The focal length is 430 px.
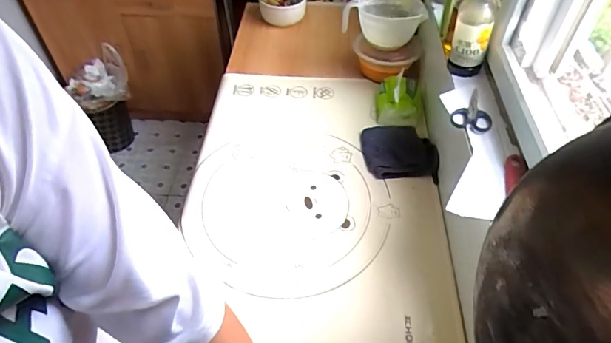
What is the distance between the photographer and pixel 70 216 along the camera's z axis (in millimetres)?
238

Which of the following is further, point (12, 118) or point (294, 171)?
point (294, 171)

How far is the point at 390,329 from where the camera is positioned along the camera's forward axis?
0.681m

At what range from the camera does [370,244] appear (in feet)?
2.549

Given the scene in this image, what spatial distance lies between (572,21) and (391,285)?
19.58 inches

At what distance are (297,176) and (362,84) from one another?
322mm

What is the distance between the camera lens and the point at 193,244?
2.583 ft

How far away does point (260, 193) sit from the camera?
2.852 ft

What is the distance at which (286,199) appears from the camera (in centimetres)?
84.9

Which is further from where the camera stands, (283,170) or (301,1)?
(301,1)

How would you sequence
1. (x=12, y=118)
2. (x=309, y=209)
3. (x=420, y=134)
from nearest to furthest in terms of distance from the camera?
(x=12, y=118)
(x=309, y=209)
(x=420, y=134)

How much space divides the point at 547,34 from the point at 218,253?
656 millimetres

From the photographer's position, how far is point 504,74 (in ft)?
2.419

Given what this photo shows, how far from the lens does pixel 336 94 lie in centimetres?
103.4

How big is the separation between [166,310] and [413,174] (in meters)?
0.671

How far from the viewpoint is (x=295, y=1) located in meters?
1.158

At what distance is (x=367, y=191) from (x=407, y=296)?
0.770 feet

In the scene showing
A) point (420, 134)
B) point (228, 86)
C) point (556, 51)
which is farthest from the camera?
point (228, 86)

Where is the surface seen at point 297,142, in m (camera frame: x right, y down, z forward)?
(-0.017, -0.065, 0.968)

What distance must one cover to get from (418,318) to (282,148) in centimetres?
45.4

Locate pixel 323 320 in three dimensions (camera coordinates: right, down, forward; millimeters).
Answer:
(29, 242, 701)

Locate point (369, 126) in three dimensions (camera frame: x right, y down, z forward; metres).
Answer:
(0.143, -0.100, 0.964)

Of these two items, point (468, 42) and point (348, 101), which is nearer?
point (468, 42)
